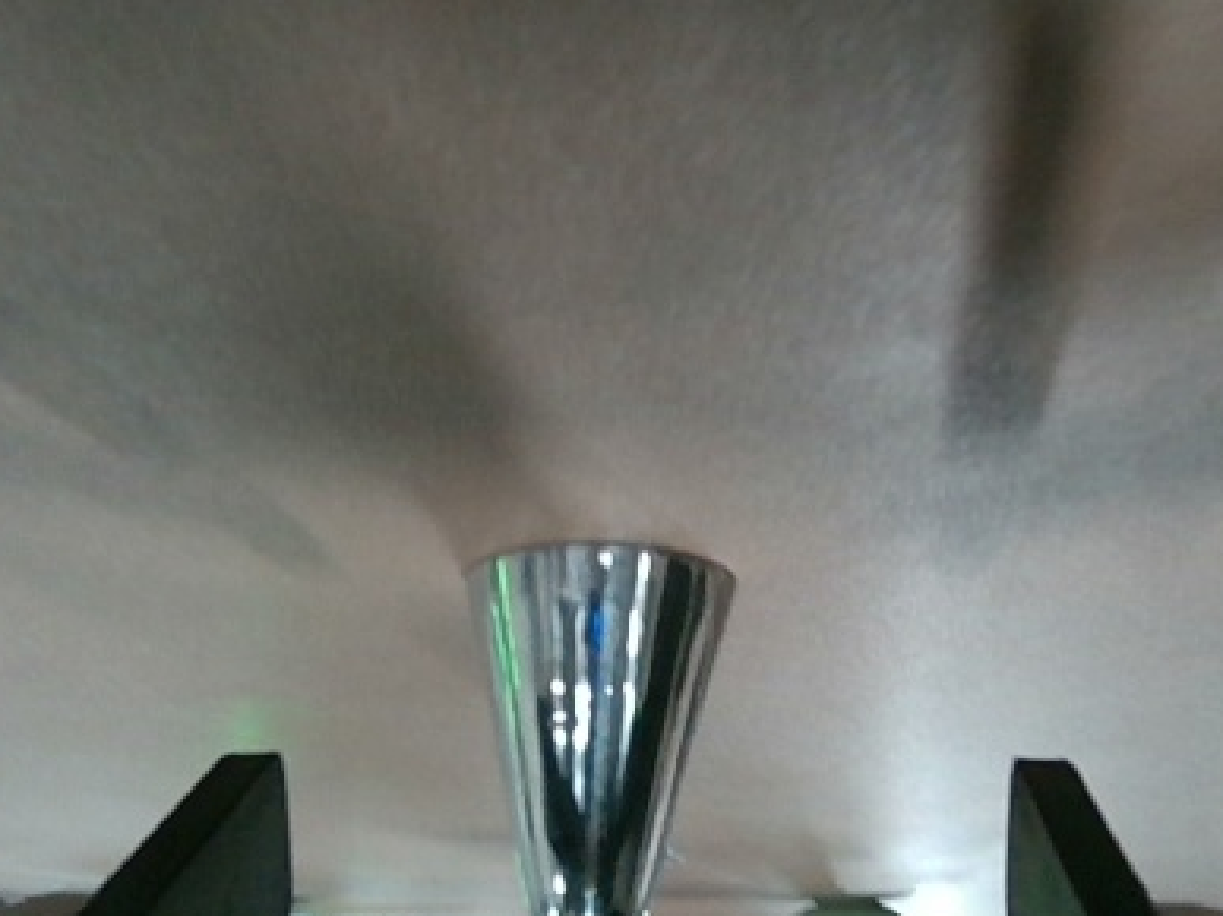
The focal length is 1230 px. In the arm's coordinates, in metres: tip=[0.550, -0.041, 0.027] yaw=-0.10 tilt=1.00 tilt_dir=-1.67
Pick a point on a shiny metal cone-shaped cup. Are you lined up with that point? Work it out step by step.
Shiny metal cone-shaped cup: pixel (605, 630)
Going straight down, the gripper lands at: (647, 742)
Offset right in the image ≈ -0.006 m
Offset up in the image ≈ 0.006 m
Image right, in the arm's axes = (cos(yaw), sin(yaw)) = (cos(-0.10), sin(-0.10)) = (0.995, -0.100)
Image up, in the arm's axes = (-sin(yaw), cos(yaw)) = (0.100, 0.995)
Move = offset right × image right + offset up × image up = -0.006 × (0.995, -0.100) + 0.006 × (0.100, 0.995) = (-0.005, 0.007) m
New position = tip + move = (0.550, -0.041) + (-0.005, 0.007) = (0.545, -0.034) m
Length of the move = √((-0.005)² + 0.007²) = 0.009 m
Lined up (within 0.02 m)? 0.009 < 0.02, so yes
